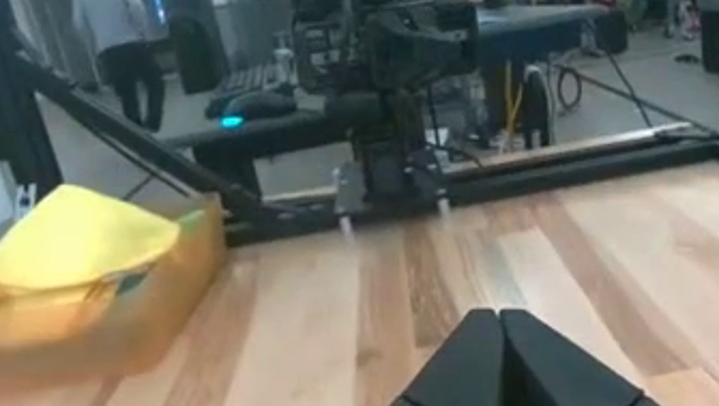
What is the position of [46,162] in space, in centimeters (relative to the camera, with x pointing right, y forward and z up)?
(-32.2, 75.9, 4.2)

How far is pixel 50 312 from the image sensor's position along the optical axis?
21.02 inches

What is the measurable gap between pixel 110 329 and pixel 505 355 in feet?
1.61

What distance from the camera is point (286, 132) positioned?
1.12 meters

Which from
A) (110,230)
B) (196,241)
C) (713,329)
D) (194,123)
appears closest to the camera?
(713,329)

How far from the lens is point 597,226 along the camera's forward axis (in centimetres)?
63.0

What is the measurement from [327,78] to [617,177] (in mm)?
365

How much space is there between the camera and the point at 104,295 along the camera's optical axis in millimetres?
554

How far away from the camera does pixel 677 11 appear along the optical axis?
206.24 inches

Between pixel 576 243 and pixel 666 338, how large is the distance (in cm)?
17.9

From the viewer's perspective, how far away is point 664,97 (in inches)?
179.13

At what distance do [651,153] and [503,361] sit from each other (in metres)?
0.75

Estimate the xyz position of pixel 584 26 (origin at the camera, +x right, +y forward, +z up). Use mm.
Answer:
(391, 1178, 304)

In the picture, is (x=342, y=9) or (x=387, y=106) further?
(x=387, y=106)

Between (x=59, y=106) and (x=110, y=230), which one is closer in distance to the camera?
(x=110, y=230)

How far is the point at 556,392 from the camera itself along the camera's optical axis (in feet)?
0.24

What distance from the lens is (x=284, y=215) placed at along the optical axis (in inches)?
30.21

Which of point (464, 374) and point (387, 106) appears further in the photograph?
point (387, 106)

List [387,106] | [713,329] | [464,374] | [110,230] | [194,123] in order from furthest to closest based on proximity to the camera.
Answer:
[194,123], [387,106], [110,230], [713,329], [464,374]

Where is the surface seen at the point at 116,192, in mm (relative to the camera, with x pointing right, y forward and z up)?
(-264, 798, 11)

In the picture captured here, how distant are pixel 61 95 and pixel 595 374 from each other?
0.75 m

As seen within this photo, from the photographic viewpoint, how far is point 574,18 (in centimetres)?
116.2

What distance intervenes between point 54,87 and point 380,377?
0.48 metres
